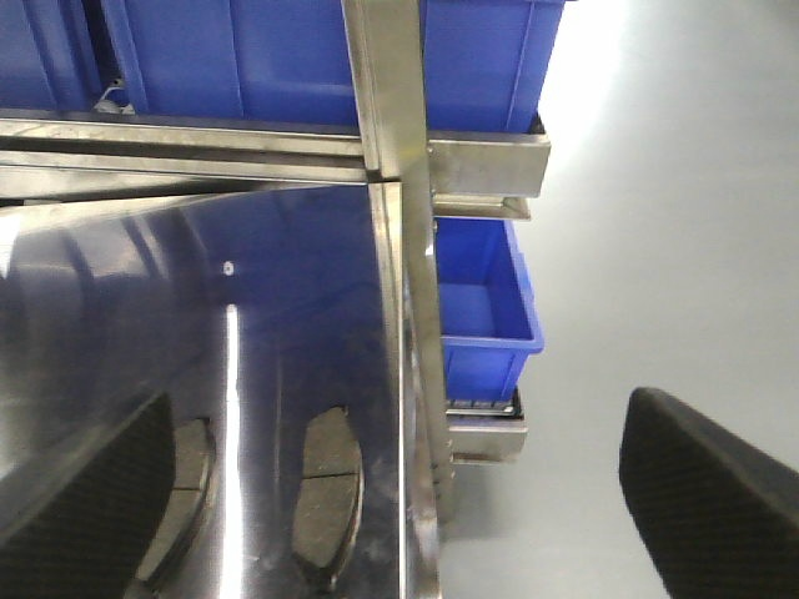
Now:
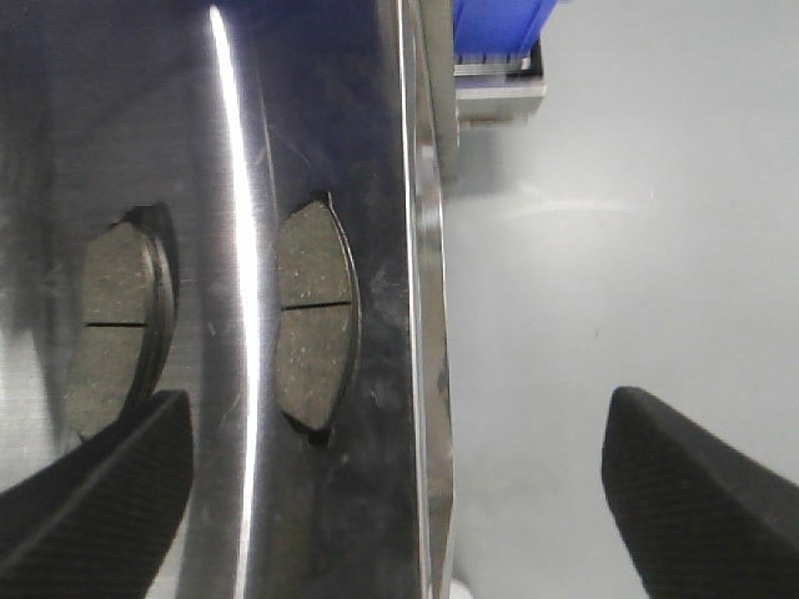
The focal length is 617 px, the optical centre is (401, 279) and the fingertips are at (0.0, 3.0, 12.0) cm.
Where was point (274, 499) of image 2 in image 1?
out of view
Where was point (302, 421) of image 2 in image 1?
[311, 559]
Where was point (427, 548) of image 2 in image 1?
out of view
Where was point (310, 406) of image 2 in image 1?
[318, 548]
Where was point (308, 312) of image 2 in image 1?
[323, 481]
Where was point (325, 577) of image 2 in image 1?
out of view
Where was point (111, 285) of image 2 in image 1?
[178, 460]
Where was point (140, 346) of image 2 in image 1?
[191, 504]
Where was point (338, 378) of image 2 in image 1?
[342, 529]
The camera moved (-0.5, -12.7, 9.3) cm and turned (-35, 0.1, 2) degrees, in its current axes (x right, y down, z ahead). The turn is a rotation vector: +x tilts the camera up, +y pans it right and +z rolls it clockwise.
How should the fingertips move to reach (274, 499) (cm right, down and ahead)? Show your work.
Match in image 1: out of view, so can't triangulate
Depth: about 27.0 cm
Right of the camera = (x - centre x) * depth / focal length = (274 - 401) * 27.0 / 617 = -5.6 cm
Down from the camera = (y - centre y) * depth / focal length = (499 - 279) * 27.0 / 617 = 9.6 cm
From the fingertips = (right, down, depth) - fingertips = (-5.6, 9.6, 27.0) - (0.0, 3.0, 12.0) = (-5.6, 6.6, 15.0) cm
Would the fingertips close on that exact spot? no
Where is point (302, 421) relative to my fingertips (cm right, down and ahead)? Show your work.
Match in image 1: (311, 559)
Lens distortion: small
With the camera's turn undone = (311, 559) rotated by (35, -0.1, -2) degrees = (319, 166)
Shift in y = 166 - 421 = -255 px
Pixels from centre = 166 - 279 = -113 px
Depth = (focal length * move down - pixels from centre * move ahead) / shift = (617 * (-12.7) - (-113) * 9.3) / (-255) = (-7835.9 - (-1050.9)) / (-255) = -6785 / (-255) = 26.6 cm
Right of the camera = (x - centre x) * depth / focal length = (302 - 401) * 26.6 / 617 = -4.3 cm
Down from the camera = (y - centre y) * depth / focal length = (421 - 279) * 26.6 / 617 = 6.1 cm
From the fingertips = (right, down, depth) - fingertips = (-4.3, 6.1, 26.6) - (0.0, 3.0, 12.0) = (-4.3, 3.1, 14.6) cm
Would the fingertips close on that exact spot? no
